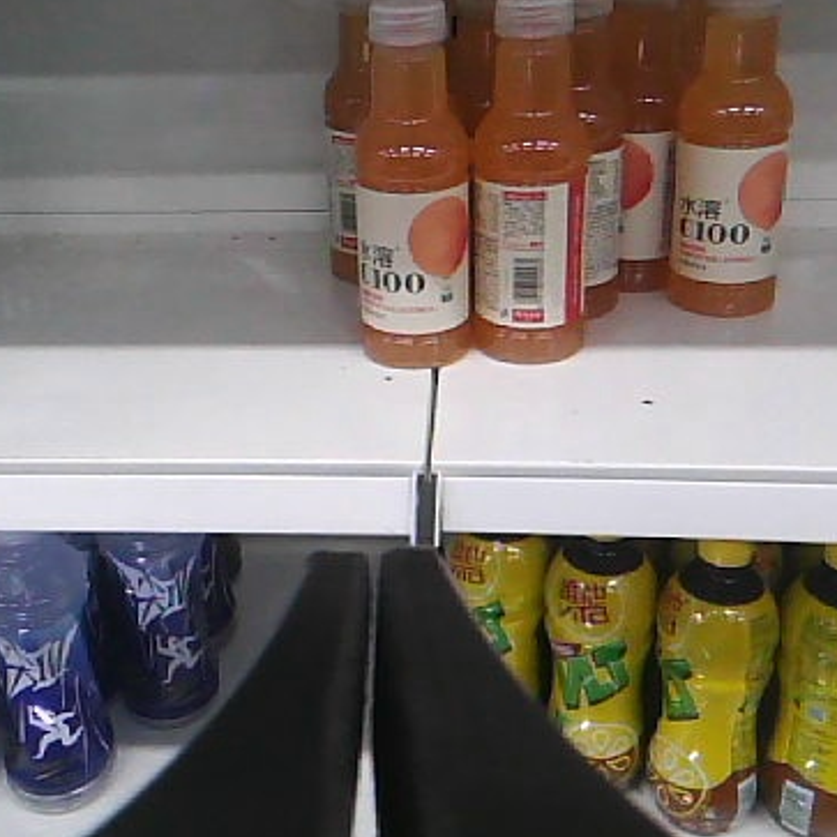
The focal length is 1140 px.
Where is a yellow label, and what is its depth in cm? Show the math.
Location: (598, 616)
Endpoints: (552, 665), (642, 670)
Apparent size = sqrt((642 - 552)**2 + (670 - 665)**2) = 90 px
Actual size ~ 5.4 cm
Depth = focal length * actual size / apparent size = 1140 * 5.4 / 90 = 68.4 cm
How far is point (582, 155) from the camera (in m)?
0.604
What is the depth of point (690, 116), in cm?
66.2
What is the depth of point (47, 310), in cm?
74.5
